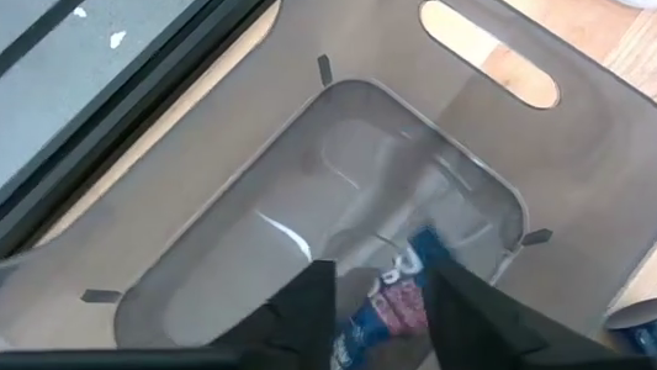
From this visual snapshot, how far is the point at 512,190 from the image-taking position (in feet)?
0.61

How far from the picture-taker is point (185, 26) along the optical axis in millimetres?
212

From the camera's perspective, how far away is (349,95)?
0.688 ft

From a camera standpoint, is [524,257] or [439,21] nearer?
[524,257]

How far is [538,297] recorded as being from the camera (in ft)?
0.57

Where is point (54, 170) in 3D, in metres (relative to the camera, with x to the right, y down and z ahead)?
(-0.131, -0.007, 0.194)

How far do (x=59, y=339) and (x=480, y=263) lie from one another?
0.20 metres

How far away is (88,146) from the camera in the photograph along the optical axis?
0.20 meters

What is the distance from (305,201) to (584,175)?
13.6cm

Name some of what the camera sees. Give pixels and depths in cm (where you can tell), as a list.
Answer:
- small blue-white-pink tube (390, 299)
- bin (584, 132): 19.4 cm

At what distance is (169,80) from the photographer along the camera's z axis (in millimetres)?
209

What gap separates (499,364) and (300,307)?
3.5 centimetres

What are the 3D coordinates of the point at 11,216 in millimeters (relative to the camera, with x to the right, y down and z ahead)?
(-148, 15, 189)

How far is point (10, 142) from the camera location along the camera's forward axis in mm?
1204

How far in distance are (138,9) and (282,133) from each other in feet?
4.40

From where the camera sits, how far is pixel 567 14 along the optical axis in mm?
214

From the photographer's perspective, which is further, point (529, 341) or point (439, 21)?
point (439, 21)

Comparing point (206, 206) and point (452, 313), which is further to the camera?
point (206, 206)
